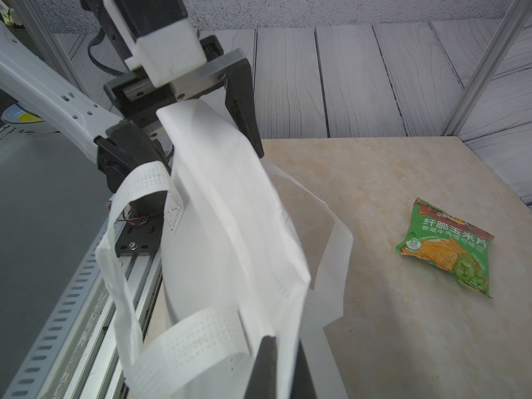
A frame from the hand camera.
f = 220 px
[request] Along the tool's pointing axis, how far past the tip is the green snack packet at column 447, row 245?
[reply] 22.1 cm
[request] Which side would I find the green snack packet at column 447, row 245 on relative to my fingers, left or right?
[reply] Right
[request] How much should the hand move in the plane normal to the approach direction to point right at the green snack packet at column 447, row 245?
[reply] Right: 26.1 cm, down: 10.4 cm
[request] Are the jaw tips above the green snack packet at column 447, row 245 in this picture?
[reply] No
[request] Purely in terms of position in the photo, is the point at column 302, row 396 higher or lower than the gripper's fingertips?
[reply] Lower
